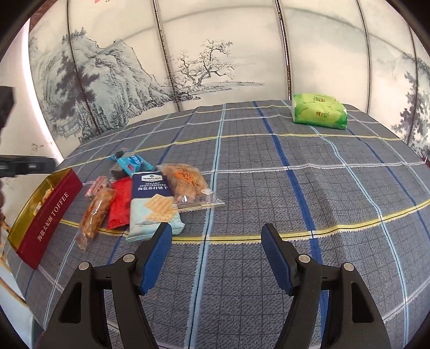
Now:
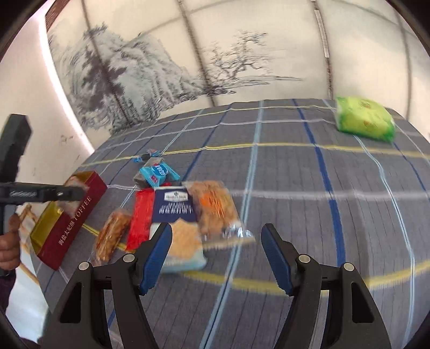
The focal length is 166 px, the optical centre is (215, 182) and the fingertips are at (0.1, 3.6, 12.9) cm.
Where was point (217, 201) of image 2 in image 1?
[189, 175]
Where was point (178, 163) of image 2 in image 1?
[150, 157]
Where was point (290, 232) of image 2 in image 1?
[254, 195]
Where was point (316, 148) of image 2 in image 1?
[273, 136]
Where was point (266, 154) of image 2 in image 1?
[229, 143]
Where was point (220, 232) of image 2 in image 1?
[194, 198]
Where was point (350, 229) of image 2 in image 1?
[309, 190]
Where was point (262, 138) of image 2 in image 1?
[225, 132]
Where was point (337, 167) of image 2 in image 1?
[292, 148]
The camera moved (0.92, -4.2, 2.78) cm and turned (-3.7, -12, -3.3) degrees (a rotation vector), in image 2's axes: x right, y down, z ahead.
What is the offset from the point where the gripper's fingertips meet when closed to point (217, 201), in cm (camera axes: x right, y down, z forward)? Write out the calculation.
Match in image 1: (189, 175)
Lens distortion: small
With the camera's turn undone = (189, 175) rotated by (3.7, 12, 3.3) degrees = (225, 164)
Shift in y = 164 - 201 = -37 px
Pixels from centre = 164 - 182 = -18 px
Depth = (focal length · move down - pixels from centre · move ahead) / shift = (166 · (-4.2) - (-18) · 2.78) / (-37) = (-697.2 - (-50.04)) / (-37) = -647.16 / (-37) = 17.5 cm
Right of the camera = (x - centre x) · depth / focal length = (217 - 215) · 17.5 / 166 = 0.2 cm
Down from the camera = (y - centre y) · depth / focal length = (201 - 182) · 17.5 / 166 = 2.0 cm
From the fingertips = (right, down, depth) - fingertips = (0.2, 2.0, 17.5) - (0.1, 3.6, 12.9) = (0.1, -1.6, 4.6) cm
Would closing now pinch that exact spot? no
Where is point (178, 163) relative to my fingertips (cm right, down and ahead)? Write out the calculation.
Match in image 1: (150, 157)
Lens distortion: too large to triangulate
Estimated depth ≈ 30.1 cm
Right of the camera ≈ -6.9 cm
Down from the camera ≈ -3.4 cm
From the fingertips = (right, down, depth) - fingertips = (-6.9, -3.4, 30.1) - (0.1, 3.6, 12.9) = (-7.0, -7.0, 17.2) cm
Would closing now pinch that exact spot? no
